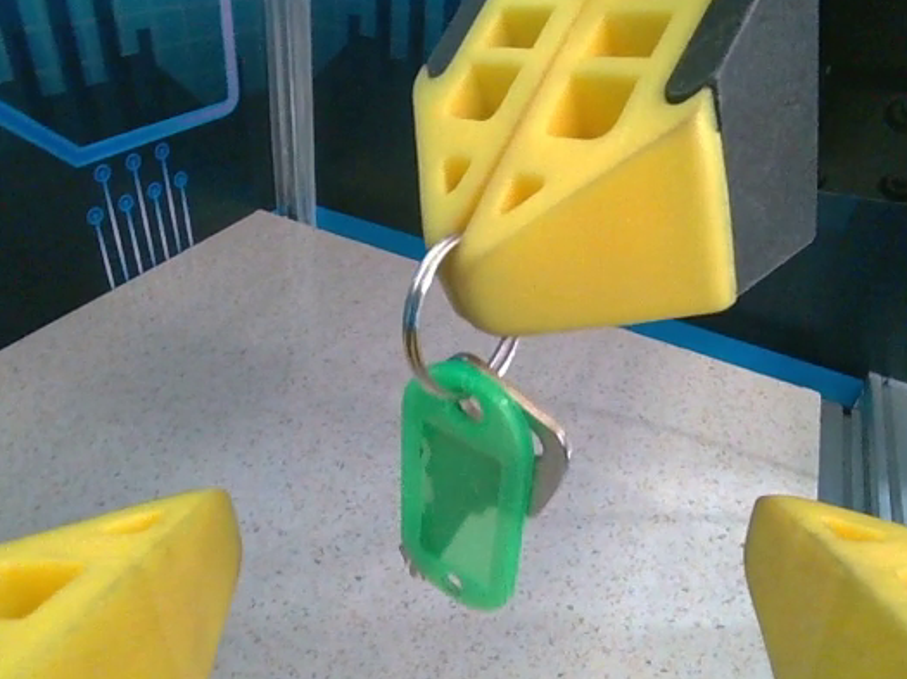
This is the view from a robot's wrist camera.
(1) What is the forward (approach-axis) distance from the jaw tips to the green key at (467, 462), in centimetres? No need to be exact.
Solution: About 2 cm along the axis.
